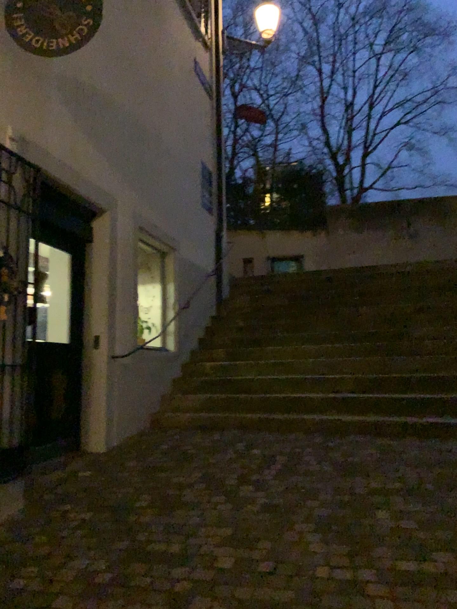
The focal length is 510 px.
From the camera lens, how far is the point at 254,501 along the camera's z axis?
298 centimetres

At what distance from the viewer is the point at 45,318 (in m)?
4.43

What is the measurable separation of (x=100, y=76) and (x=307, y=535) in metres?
4.04

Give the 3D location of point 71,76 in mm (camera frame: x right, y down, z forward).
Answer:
(-1230, -1748, 4000)

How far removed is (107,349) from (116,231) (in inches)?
42.9

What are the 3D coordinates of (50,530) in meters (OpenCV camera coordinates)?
(-0.98, 1.28, 2.80)

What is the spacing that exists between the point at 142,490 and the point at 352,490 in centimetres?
133

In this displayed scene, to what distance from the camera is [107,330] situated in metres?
4.49

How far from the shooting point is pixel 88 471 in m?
3.76

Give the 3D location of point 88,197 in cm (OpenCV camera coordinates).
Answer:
(-118, -85, 430)

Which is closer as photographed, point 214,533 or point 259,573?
point 259,573

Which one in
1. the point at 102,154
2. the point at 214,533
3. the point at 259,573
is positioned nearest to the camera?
the point at 259,573

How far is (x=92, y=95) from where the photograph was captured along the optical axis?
434 cm

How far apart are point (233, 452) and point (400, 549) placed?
1.80 metres

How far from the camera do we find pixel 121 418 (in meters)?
4.55

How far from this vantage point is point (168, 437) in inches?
180

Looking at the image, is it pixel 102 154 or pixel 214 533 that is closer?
pixel 214 533

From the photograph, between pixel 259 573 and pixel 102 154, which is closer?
pixel 259 573

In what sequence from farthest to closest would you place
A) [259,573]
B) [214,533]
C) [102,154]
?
[102,154] > [214,533] > [259,573]

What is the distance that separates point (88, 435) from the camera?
4293 mm

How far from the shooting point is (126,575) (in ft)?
7.52

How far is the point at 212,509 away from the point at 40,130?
2742 millimetres

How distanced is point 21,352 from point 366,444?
8.55 ft
